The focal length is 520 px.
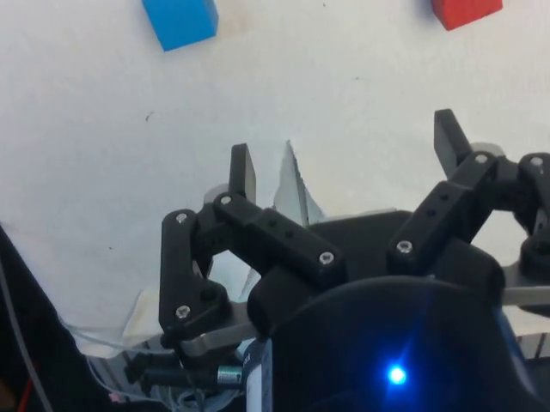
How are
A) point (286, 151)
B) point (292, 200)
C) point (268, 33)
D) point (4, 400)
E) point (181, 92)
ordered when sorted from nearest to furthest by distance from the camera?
point (268, 33), point (181, 92), point (286, 151), point (292, 200), point (4, 400)

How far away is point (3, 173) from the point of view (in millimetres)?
611

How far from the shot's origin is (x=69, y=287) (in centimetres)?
74.3

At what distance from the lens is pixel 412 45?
524 millimetres

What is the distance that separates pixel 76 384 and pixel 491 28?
916 mm

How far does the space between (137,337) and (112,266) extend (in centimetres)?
13.6

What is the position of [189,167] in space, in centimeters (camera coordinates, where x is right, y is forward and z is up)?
(-10.2, 61.3, 5.6)

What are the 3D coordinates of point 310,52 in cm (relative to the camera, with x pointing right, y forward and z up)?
(3.4, 52.6, 16.3)

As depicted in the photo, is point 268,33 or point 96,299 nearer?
point 268,33

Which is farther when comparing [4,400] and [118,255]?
[4,400]

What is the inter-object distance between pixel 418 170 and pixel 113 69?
0.36 m

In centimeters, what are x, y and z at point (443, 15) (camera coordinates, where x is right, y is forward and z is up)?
(14.5, 46.1, 17.5)

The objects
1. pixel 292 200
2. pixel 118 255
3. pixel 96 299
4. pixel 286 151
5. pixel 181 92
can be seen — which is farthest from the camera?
pixel 96 299

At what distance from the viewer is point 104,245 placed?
0.69m

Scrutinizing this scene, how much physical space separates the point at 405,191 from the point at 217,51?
28.4cm

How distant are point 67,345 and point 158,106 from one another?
0.56m

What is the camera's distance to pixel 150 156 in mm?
602

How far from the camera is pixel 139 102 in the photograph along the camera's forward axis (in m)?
0.56

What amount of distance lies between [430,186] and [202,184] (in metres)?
0.28

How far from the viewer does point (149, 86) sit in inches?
21.45

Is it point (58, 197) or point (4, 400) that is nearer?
point (58, 197)

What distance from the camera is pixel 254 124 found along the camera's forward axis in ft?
1.90

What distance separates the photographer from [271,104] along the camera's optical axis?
56.2cm
